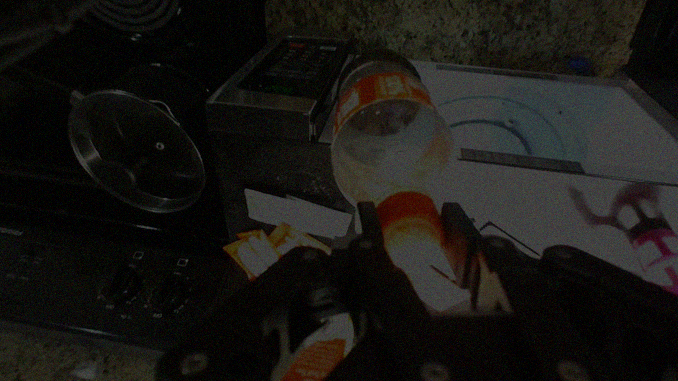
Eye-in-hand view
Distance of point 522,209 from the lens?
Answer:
Its depth is about 35.5 centimetres.
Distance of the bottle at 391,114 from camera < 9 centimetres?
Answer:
No
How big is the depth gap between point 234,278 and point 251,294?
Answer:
Just about 50.6 centimetres.
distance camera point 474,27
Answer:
Close to 53.4 centimetres.
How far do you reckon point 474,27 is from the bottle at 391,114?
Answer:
Roughly 42.5 centimetres.
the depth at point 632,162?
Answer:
44.5 centimetres or so.
